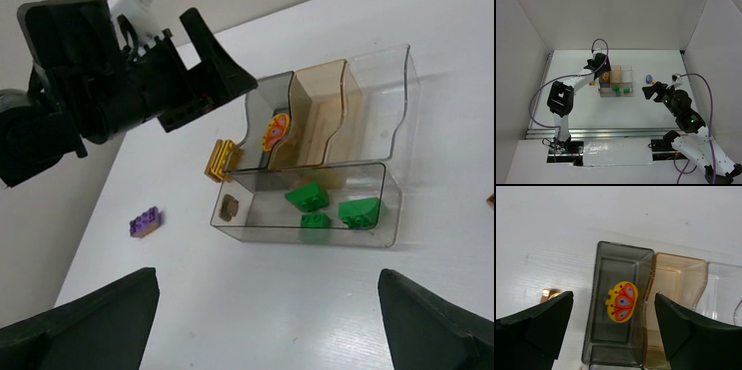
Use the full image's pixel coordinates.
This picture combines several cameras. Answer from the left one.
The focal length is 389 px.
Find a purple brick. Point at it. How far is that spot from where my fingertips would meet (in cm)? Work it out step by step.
Where the fingertips would meet: at (266, 278), depth ≈ 14.9 cm
Purple brick: at (146, 222), depth ≈ 66.5 cm
Forward = object depth − fingertip depth = 66.5 − 14.9 = 51.6 cm
Right of the fingertips ≈ -22.7 cm
Down from the fingertips ≈ -3.1 cm
Distance = √(forward² + right² + down²) = √(51.6² + (-22.7)² + (-3.1)²) = 56.5 cm
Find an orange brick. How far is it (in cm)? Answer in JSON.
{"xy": [221, 158], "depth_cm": 60.6}
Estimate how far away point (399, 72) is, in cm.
48.8
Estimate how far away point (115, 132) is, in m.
0.363
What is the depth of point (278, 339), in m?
0.465
